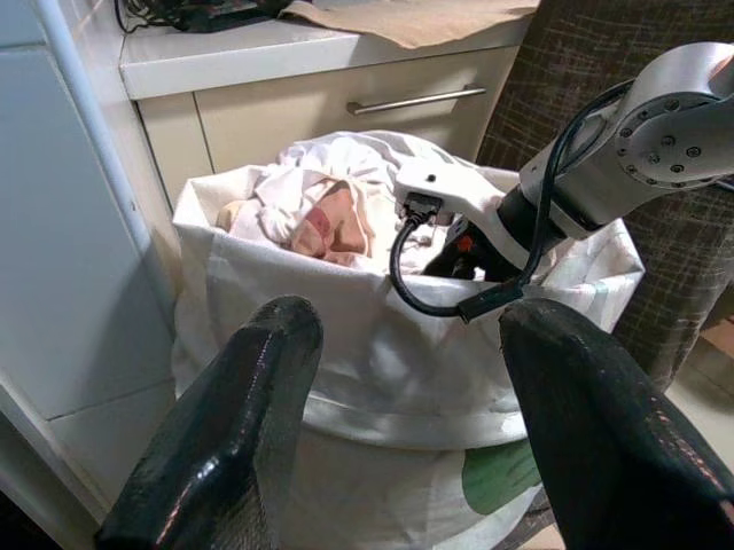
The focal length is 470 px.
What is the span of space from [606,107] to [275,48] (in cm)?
39.9

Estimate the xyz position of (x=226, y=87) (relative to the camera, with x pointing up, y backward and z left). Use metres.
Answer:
(0.220, -0.536, 0.165)

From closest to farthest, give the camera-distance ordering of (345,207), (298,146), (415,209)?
(415,209) → (345,207) → (298,146)

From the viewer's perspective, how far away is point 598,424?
0.209 feet

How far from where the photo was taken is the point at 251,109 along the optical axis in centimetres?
56.1

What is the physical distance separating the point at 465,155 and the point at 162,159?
434 mm

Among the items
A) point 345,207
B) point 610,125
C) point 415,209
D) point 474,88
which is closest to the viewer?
point 610,125

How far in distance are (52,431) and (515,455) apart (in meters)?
0.392

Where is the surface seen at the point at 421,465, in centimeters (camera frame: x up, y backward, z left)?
(-14.1, -34.7, -3.9)

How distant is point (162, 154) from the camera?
54.7 centimetres

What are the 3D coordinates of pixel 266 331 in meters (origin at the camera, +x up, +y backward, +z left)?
(-0.009, -0.077, 0.017)

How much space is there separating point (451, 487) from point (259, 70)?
18.89 inches

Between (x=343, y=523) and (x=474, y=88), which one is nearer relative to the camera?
(x=343, y=523)

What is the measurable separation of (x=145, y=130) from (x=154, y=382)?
0.937ft

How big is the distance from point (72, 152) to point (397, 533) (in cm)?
37.2

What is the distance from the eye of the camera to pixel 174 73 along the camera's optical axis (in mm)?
501

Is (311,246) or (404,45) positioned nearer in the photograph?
(311,246)

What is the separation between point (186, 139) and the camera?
550mm

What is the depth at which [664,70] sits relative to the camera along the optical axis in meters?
0.218

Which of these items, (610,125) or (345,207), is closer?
(610,125)

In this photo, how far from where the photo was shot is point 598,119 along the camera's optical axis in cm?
25.5

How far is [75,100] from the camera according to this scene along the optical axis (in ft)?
0.918

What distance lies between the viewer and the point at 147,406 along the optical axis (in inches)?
17.37
